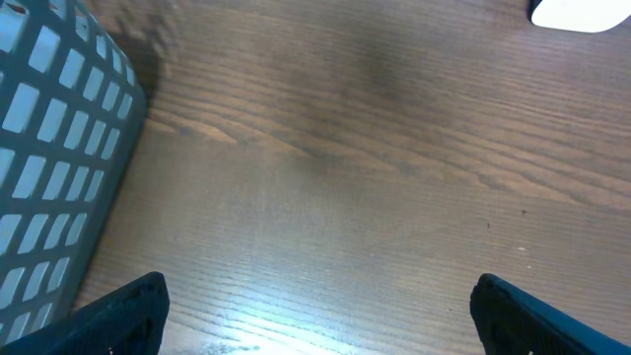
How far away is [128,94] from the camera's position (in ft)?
0.899

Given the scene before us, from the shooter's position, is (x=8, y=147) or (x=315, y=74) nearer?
(x=8, y=147)

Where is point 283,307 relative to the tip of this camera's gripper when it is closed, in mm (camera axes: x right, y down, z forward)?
(-32, 88, 207)

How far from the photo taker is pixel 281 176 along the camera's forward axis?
320mm

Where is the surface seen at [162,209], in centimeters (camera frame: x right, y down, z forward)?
(-15.4, 3.0, 31.5)

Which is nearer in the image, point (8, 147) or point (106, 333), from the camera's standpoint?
point (106, 333)

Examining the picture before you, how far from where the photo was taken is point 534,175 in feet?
1.051

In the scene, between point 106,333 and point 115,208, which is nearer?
point 106,333

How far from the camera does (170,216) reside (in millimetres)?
314

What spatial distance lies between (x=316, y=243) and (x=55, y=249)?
8.27 inches

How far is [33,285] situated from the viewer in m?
0.227

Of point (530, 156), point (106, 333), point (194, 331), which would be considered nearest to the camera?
point (106, 333)

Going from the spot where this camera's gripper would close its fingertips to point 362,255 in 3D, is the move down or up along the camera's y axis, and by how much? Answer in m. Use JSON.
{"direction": "down", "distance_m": 0.041}

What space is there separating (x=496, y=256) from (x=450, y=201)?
0.225 ft

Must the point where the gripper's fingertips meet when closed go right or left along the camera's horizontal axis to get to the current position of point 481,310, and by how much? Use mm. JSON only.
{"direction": "right", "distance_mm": 48}

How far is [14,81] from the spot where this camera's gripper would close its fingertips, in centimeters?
19.2

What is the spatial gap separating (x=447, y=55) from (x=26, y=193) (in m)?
0.374

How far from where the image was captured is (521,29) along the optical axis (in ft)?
1.127

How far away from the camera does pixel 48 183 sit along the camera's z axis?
0.686 ft

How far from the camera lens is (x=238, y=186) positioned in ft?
1.044

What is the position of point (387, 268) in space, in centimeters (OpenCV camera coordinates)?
(6.7, 8.6, 30.7)

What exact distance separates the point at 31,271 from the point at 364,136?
0.288m

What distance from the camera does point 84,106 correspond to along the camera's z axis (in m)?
0.221

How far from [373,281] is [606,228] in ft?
0.779

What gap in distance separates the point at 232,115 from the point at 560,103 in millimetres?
342

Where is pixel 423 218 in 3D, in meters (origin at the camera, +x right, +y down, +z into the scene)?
(0.103, 0.039, 0.314)

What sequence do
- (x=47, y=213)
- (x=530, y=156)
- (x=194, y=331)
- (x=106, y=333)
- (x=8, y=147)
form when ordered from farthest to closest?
(x=530, y=156)
(x=194, y=331)
(x=47, y=213)
(x=8, y=147)
(x=106, y=333)
